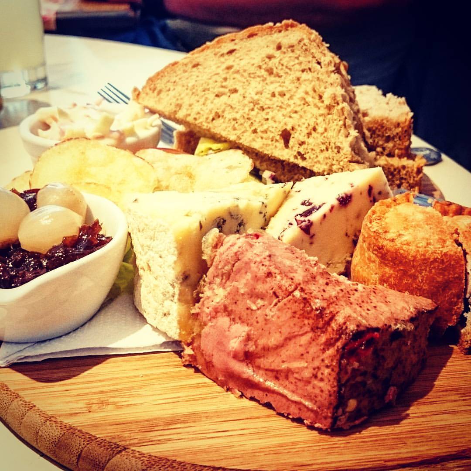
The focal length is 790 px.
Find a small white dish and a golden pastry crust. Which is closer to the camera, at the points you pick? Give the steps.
Small white dish: at (46, 144), depth: about 41.7 cm
Golden pastry crust: at (412, 255), depth: about 32.0 cm
Compare the depths: 32.0 < 41.7
Closer to the camera: golden pastry crust
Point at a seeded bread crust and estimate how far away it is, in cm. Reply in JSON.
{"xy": [266, 98], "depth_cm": 42.6}
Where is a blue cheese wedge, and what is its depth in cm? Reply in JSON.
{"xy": [182, 244], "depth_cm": 30.2}
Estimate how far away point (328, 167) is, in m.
0.402
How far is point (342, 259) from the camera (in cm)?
35.7
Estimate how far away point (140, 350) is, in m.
0.315
